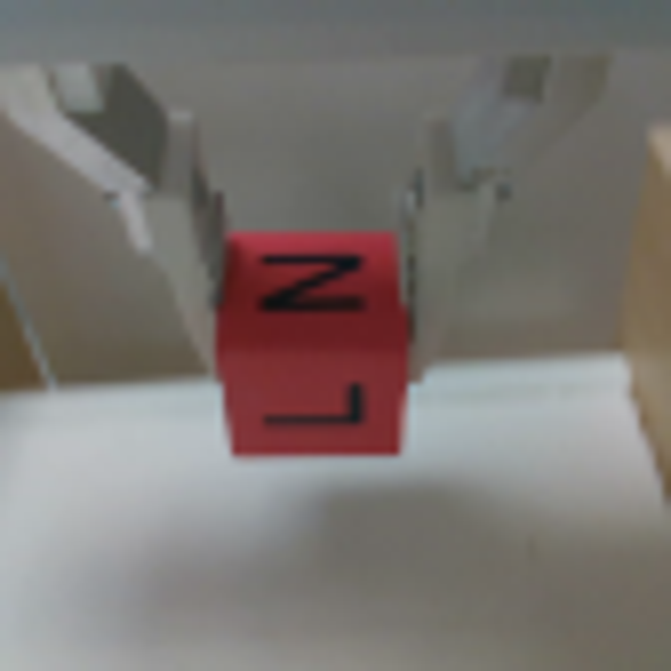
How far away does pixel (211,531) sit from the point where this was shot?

Pixel (211,531) sits about 21.0 centimeters away.

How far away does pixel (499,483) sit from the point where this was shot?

Pixel (499,483) sits about 21.4 centimeters away.

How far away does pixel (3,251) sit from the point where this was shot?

Pixel (3,251) sits about 34.2 centimeters away.

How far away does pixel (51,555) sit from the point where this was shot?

Pixel (51,555) sits about 20.7 centimeters away.

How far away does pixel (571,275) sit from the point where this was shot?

Pixel (571,275) sits about 35.5 centimeters away.

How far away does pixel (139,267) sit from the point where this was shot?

Pixel (139,267) sits about 34.6 centimeters away.

